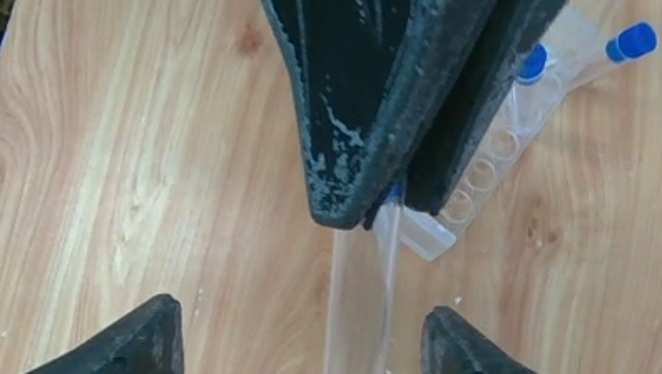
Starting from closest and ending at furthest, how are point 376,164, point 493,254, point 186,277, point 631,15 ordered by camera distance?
point 376,164, point 186,277, point 493,254, point 631,15

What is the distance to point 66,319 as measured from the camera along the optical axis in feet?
1.03

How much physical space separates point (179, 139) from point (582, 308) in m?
0.21

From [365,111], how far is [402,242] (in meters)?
0.23

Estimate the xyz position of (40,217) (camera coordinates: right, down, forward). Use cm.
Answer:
(-13.2, 1.4, 32.5)

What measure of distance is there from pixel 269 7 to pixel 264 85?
232 mm

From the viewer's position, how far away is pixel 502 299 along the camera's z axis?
0.34 m

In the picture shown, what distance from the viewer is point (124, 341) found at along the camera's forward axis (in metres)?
0.11

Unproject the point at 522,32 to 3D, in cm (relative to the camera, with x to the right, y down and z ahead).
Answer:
(2.9, -2.3, 10.9)

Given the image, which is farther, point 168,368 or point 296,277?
point 296,277

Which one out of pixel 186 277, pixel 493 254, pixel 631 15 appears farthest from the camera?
pixel 631 15

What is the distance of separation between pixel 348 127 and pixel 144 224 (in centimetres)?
22.8

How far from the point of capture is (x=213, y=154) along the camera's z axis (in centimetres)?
34.3

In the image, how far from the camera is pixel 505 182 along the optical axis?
35.7 centimetres

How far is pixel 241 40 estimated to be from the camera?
36.1 centimetres

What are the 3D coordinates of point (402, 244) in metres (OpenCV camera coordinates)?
(0.034, 0.028, 0.341)

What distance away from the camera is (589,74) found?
37.8 centimetres

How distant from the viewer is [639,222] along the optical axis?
0.36m

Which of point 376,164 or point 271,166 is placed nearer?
point 376,164

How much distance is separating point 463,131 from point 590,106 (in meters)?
0.28

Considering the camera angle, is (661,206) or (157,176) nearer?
(157,176)

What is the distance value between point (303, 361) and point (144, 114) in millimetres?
139

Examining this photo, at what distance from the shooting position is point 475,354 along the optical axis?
10.8 centimetres
